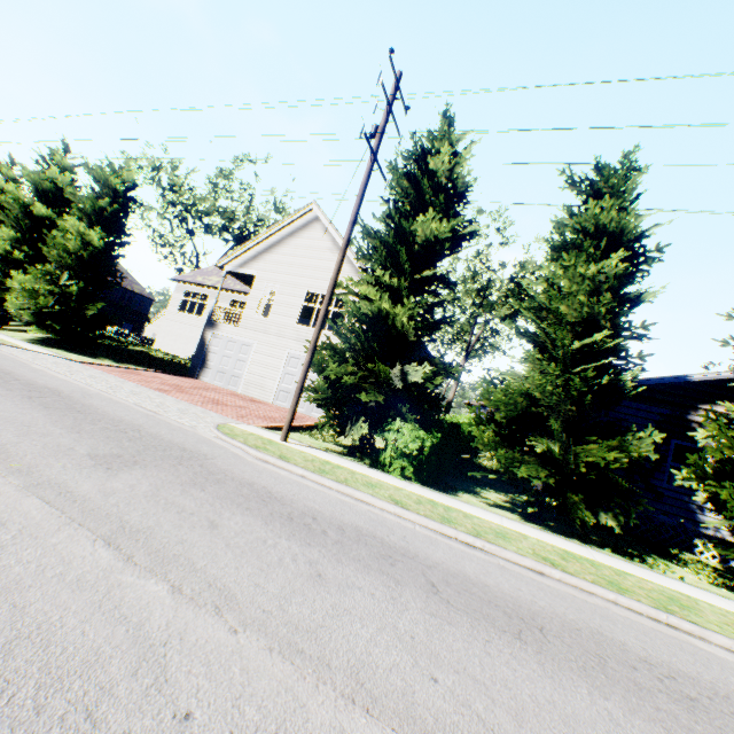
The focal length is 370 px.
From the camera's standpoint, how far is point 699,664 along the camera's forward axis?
13.1 ft

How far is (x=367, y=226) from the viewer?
40.5 ft

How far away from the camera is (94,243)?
1853cm

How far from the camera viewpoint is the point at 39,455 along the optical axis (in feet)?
14.1

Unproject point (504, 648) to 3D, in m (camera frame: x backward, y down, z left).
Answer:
(-3.11, 2.39, -1.16)

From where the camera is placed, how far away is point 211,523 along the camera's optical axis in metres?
3.85

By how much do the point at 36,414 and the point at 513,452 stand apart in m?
10.1

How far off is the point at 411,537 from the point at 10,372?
10.2 metres

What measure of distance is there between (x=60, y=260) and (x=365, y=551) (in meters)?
22.1

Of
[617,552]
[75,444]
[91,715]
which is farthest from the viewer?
[617,552]

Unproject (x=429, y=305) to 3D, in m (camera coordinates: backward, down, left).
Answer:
(-12.00, -2.01, -2.04)

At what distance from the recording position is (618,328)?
9.54 meters

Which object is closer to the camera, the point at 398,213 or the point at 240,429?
the point at 240,429

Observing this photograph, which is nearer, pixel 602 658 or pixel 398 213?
pixel 602 658

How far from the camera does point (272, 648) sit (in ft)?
7.57

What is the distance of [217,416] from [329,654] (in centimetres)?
1038

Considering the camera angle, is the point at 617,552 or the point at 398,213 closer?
the point at 617,552

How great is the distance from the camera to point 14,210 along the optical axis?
21.1 m

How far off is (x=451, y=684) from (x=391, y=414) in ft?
28.2

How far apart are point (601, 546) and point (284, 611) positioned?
9.42 meters

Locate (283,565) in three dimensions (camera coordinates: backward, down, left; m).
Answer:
(-3.41, 1.85, 0.77)

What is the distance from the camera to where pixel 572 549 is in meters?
7.38

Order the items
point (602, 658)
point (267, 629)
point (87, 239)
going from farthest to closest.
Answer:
1. point (87, 239)
2. point (602, 658)
3. point (267, 629)
